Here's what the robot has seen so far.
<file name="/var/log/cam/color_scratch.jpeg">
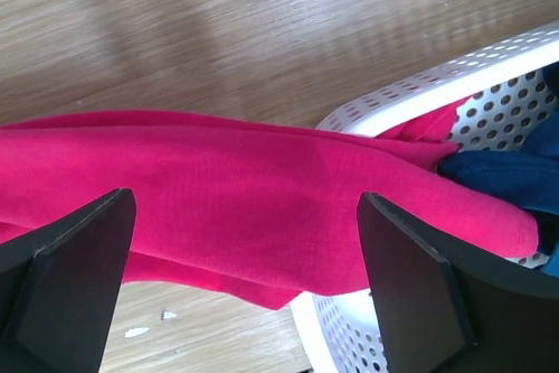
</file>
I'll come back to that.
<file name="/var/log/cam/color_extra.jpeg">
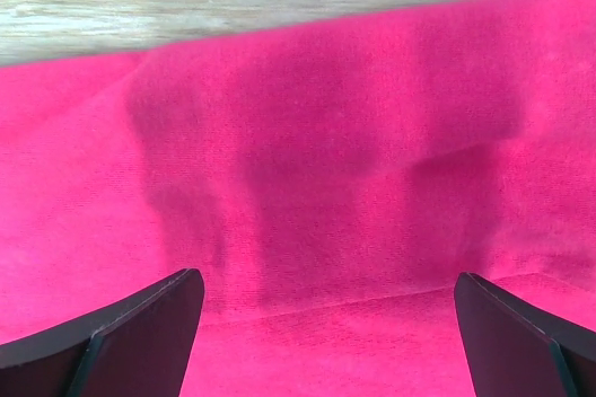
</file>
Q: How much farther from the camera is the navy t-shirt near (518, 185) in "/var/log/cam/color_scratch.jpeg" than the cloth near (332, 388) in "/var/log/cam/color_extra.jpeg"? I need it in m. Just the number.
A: 0.062
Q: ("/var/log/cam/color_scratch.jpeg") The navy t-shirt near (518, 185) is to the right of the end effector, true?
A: yes
